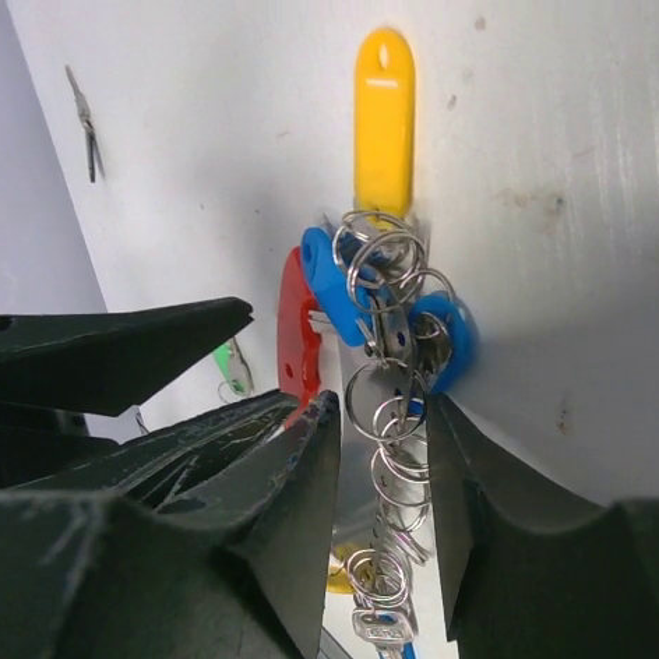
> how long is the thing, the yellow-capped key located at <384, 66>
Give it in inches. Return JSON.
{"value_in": 1.7}
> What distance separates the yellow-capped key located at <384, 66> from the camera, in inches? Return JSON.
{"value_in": 5.2}
